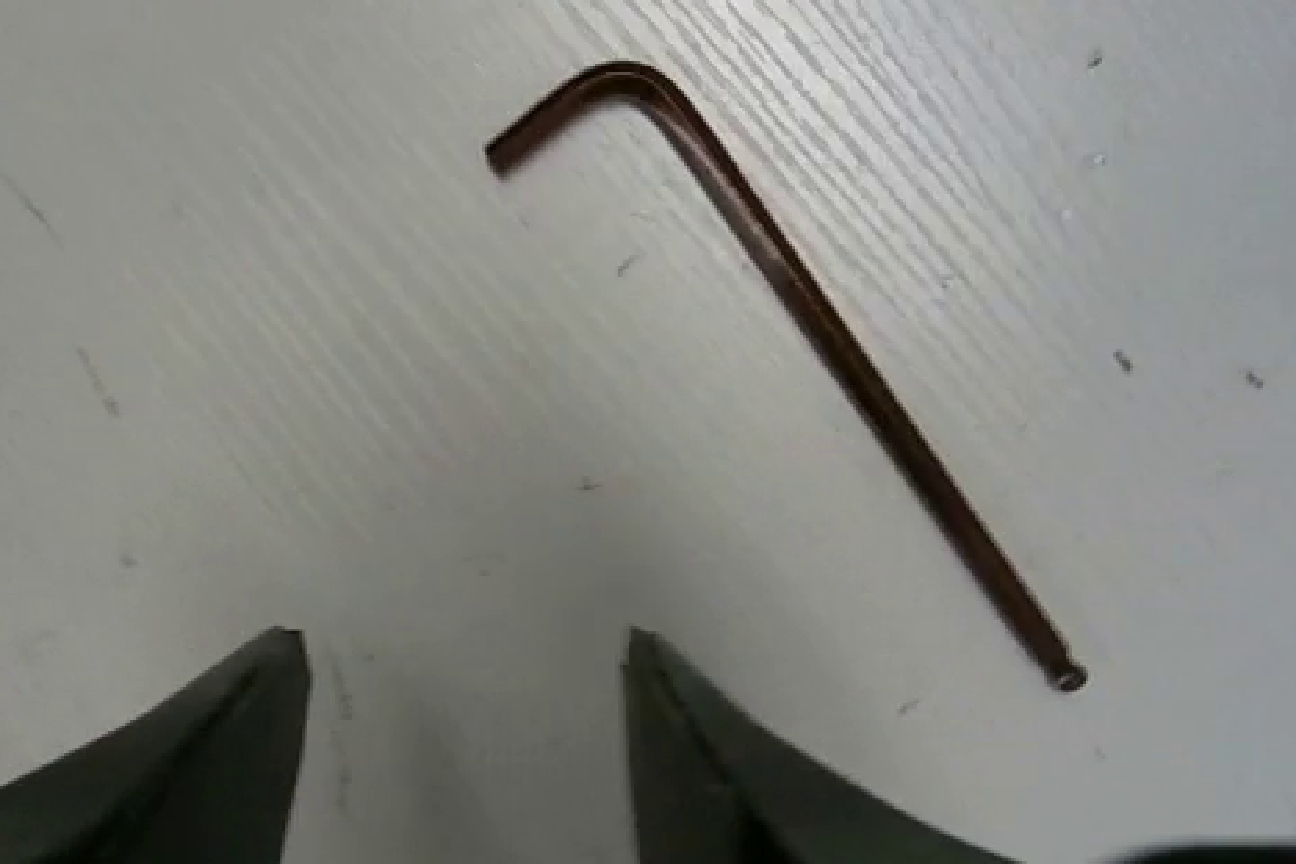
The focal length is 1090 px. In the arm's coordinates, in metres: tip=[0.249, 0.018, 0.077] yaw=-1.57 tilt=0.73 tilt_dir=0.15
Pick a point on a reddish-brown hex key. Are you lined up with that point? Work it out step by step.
Reddish-brown hex key: at (621, 78)
Where the gripper would land if lowered straight down: (522, 566)
Offset right in the image ≈ 0.018 m
Offset up in the image ≈ 0.090 m
Image right, in the arm's axes = (cos(yaw), sin(yaw)) = (cos(-1.57), sin(-1.57)) = (0.001, -1.000)
Image up, in the arm's axes = (-sin(yaw), cos(yaw)) = (1.000, 0.001)
Move = offset right × image right + offset up × image up = 0.018 × (0.001, -1.000) + 0.090 × (1.000, 0.001) = (0.090, -0.018) m
New position = tip + move = (0.249, 0.018) + (0.090, -0.018) = (0.339, 0.000) m
Distance to move = √(0.090² + (-0.018)²) = 0.092 m
Lined up (within 0.02 m)? 0.092 ≥ 0.02, so no
